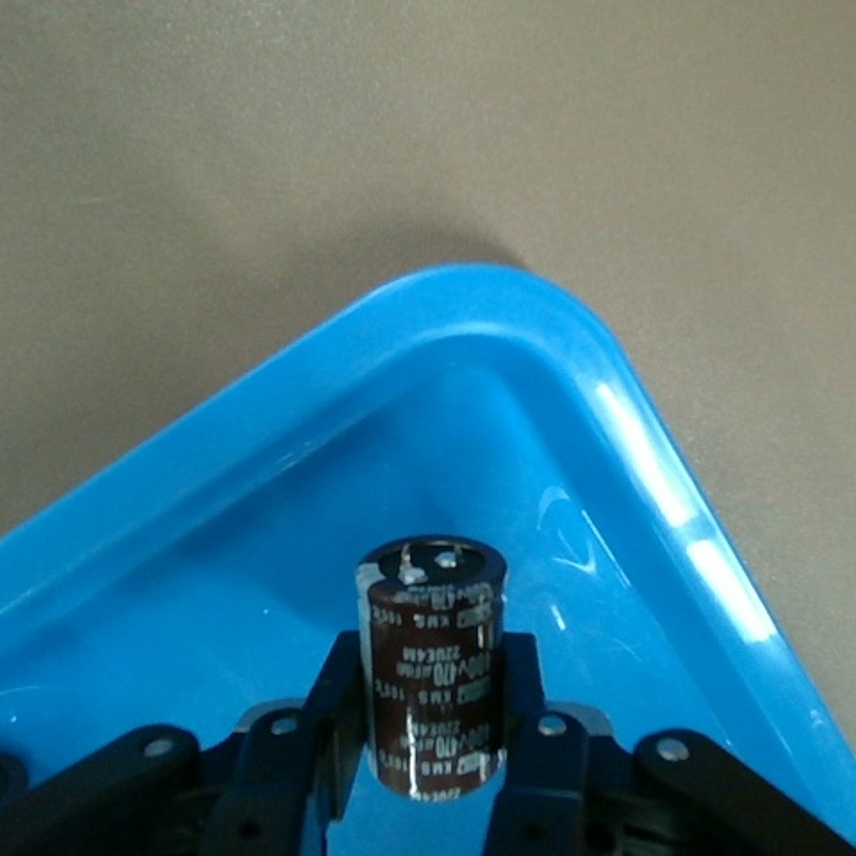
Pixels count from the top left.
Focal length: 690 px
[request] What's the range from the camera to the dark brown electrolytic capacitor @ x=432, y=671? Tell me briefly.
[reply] Estimated at 12.7cm.
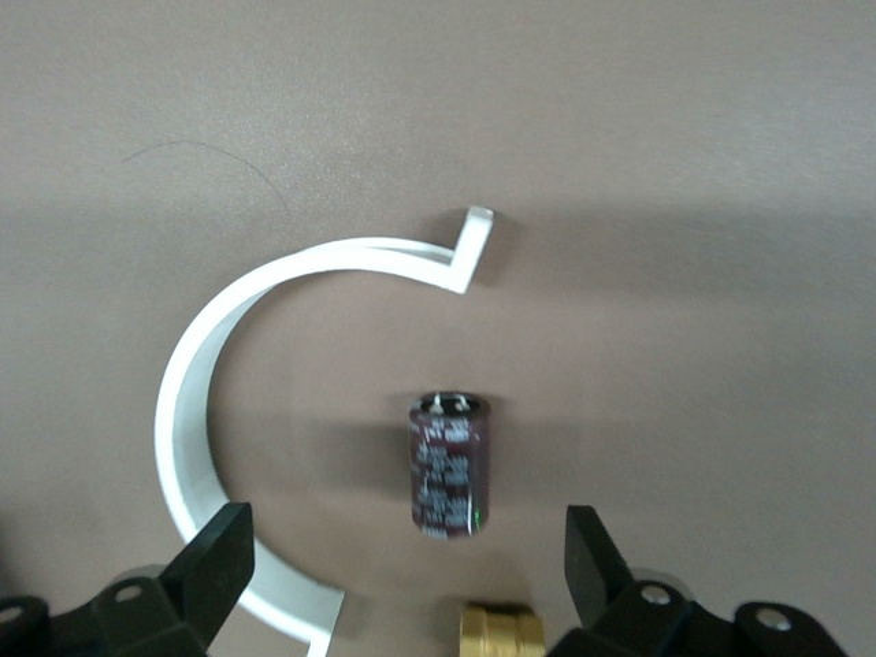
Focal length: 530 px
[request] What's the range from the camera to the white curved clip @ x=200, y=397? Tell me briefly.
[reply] Estimated at 21.0cm.
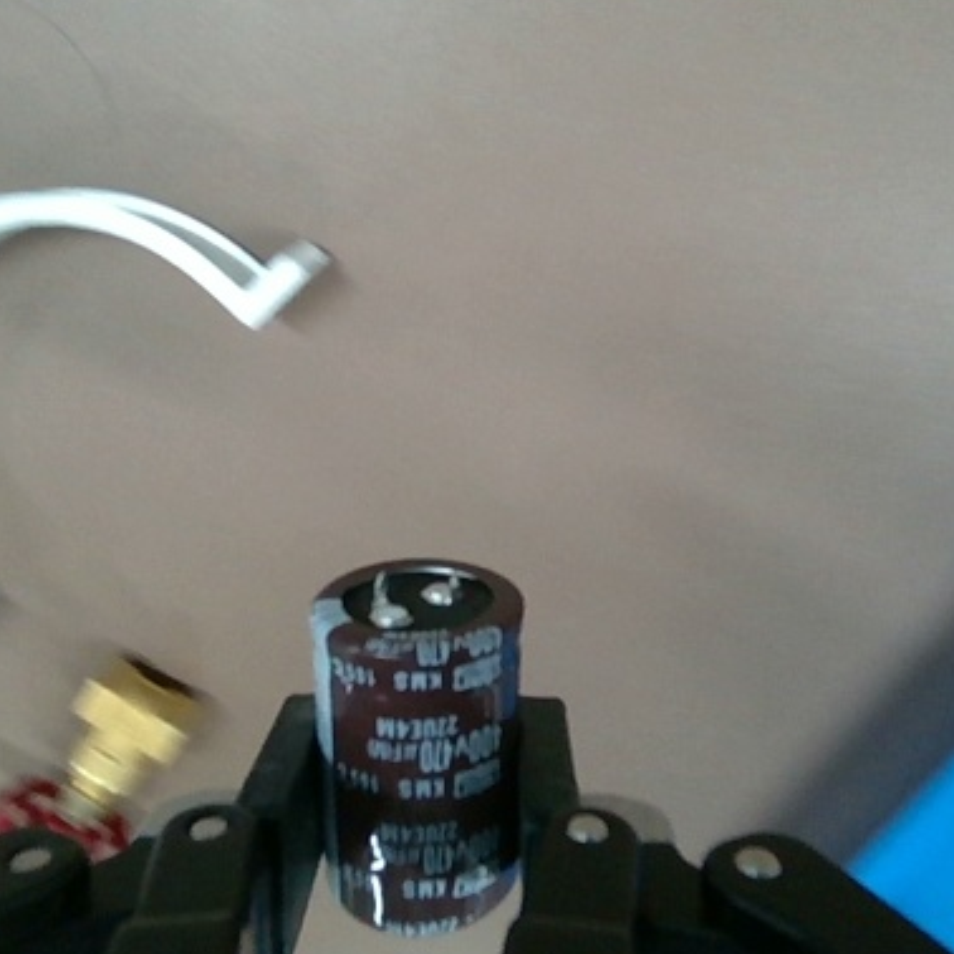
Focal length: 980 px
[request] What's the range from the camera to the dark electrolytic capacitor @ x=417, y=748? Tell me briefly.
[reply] Estimated at 13.0cm.
